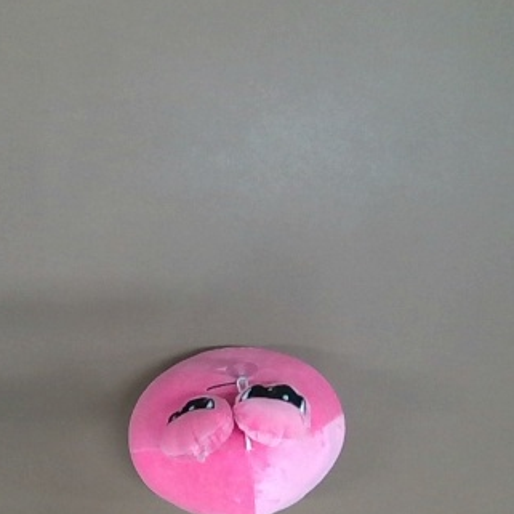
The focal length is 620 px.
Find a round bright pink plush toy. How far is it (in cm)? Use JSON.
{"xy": [239, 426], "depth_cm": 45.9}
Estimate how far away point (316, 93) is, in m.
0.57
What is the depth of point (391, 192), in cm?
58.3
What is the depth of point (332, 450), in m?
0.52
